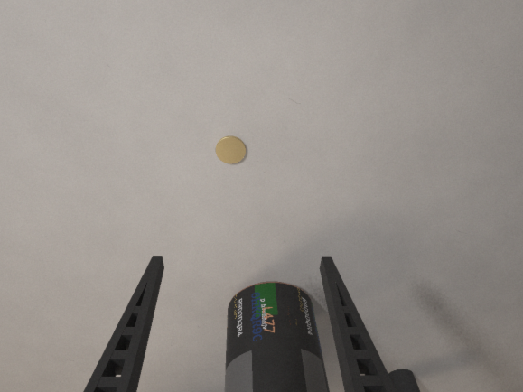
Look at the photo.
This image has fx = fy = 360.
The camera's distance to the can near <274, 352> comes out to 24.3 cm.
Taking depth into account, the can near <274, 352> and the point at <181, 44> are 20.0 cm apart.
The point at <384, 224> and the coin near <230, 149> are 12.9 cm apart.
